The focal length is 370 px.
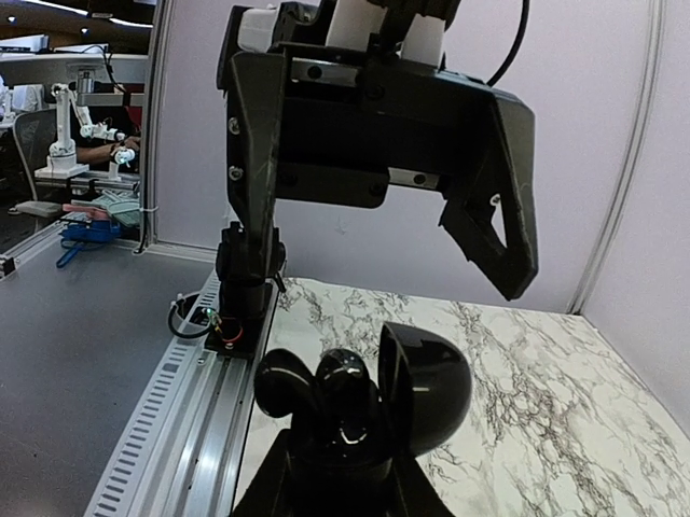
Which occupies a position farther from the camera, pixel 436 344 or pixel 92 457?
pixel 92 457

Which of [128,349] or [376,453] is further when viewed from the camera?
[128,349]

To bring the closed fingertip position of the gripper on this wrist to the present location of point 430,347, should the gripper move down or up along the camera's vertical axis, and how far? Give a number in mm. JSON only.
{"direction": "up", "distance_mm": 31}

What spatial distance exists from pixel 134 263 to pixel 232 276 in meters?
0.281

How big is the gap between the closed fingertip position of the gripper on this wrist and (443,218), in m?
0.117

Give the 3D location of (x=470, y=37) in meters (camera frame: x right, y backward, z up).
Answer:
(0.256, -0.588, 0.414)

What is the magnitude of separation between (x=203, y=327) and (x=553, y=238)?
2.461 feet

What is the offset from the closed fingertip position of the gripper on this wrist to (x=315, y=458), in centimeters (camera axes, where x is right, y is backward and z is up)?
(-0.5, 2.7, 1.2)

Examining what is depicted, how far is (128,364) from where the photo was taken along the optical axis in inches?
15.78

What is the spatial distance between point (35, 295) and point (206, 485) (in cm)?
43.4

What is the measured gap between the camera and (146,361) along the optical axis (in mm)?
415

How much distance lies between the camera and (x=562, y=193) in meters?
0.714

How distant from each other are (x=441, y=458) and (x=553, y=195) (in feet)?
2.040

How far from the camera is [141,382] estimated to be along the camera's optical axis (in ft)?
1.249

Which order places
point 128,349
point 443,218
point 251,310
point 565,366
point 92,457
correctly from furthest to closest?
1. point 565,366
2. point 251,310
3. point 128,349
4. point 92,457
5. point 443,218

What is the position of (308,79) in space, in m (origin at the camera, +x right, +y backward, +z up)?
(-0.011, -0.141, 0.073)

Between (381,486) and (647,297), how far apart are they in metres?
0.835

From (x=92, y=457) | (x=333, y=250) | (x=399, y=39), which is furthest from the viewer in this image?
(x=333, y=250)

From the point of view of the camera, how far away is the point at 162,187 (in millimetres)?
679

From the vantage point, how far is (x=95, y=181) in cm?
98.6

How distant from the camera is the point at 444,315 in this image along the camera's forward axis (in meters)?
0.664

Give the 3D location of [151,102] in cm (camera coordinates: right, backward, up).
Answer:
(-34.6, -60.0, 28.8)

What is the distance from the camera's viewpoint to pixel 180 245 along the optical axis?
2.390 feet

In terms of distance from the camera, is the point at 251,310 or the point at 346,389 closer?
the point at 346,389

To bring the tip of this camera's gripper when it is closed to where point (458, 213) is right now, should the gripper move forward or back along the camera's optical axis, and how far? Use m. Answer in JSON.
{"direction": "forward", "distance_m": 0.063}

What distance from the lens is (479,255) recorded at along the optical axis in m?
0.132

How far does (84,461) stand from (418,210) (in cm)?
67.9
